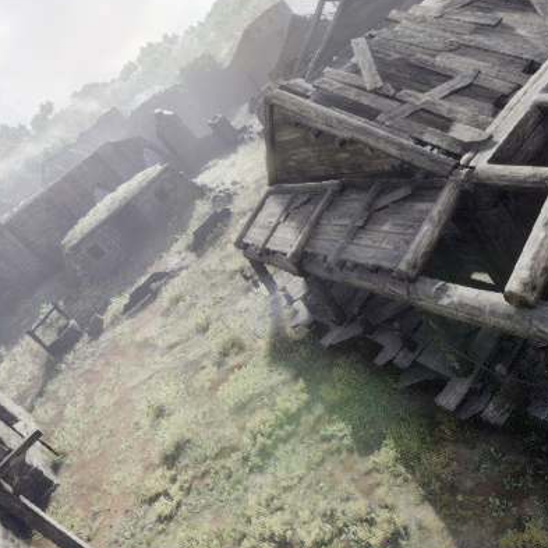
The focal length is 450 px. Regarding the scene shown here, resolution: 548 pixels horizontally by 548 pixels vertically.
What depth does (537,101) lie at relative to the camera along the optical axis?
8.95 m

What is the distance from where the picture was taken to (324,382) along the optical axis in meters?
12.1

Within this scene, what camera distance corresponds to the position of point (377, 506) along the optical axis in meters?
8.32

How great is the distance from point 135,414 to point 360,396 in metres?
8.32

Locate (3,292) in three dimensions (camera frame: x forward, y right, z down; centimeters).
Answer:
(3794, -2345, 140)

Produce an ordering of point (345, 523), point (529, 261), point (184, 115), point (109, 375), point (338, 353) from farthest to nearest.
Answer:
point (184, 115)
point (109, 375)
point (338, 353)
point (345, 523)
point (529, 261)

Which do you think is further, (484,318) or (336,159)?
(336,159)

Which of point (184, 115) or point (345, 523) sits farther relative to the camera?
point (184, 115)

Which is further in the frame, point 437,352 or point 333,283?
point 333,283

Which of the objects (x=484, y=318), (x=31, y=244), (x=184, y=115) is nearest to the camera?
(x=484, y=318)

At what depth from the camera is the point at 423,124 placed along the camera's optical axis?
9.83 meters

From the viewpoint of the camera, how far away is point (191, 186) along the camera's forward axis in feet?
96.3

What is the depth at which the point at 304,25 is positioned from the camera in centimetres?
3563

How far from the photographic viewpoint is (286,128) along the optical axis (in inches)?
483

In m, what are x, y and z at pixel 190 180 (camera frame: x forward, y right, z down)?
(29.21, -5.66, -6.38)

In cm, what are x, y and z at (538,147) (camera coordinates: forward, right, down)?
(893, 527, -258)

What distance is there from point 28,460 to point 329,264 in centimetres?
1150

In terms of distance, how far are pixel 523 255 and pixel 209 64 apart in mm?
80016

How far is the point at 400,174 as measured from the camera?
10109 mm

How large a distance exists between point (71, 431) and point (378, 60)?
16667mm

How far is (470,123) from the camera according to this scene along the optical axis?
31.3 ft

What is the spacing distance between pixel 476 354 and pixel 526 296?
11.2ft

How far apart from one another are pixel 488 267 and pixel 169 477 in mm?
9718
